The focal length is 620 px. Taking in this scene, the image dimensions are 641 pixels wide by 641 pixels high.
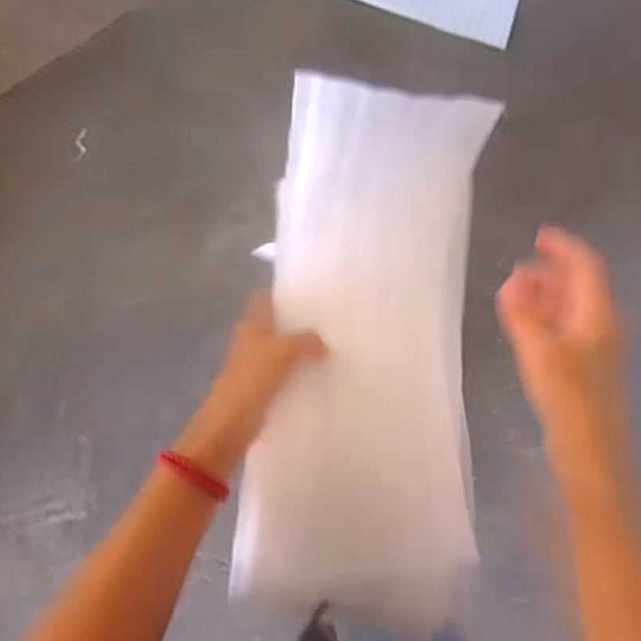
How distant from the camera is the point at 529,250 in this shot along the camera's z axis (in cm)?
181.2

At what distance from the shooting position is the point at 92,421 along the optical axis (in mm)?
1395

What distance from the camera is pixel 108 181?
160.3 cm

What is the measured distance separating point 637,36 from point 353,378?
1.65m

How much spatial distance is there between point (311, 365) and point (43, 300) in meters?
1.25

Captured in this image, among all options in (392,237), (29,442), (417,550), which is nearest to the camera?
(417,550)

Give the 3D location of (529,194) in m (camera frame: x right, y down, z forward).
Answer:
(0.604, -0.364, 1.800)

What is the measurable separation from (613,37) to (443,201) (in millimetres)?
1570

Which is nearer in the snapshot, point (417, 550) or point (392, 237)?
point (417, 550)

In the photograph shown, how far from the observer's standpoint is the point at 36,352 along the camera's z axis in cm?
144.7

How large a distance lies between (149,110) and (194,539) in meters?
1.50

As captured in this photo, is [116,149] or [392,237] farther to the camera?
[116,149]

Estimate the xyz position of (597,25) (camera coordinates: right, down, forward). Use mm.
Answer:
(754, -803, 1705)

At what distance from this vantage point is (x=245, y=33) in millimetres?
1715

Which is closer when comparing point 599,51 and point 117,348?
point 117,348

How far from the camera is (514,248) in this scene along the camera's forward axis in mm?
1861

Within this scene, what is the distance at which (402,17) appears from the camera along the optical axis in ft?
5.84

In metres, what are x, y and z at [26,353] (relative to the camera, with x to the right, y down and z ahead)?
(-0.683, 0.077, 1.444)

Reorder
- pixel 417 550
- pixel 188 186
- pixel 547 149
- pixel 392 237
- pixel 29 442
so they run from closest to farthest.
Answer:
pixel 417 550 → pixel 392 237 → pixel 29 442 → pixel 188 186 → pixel 547 149

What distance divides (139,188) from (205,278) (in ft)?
0.98

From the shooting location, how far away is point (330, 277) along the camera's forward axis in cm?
45.6

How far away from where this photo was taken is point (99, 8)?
5.720 feet

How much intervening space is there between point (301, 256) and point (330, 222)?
3.2 centimetres
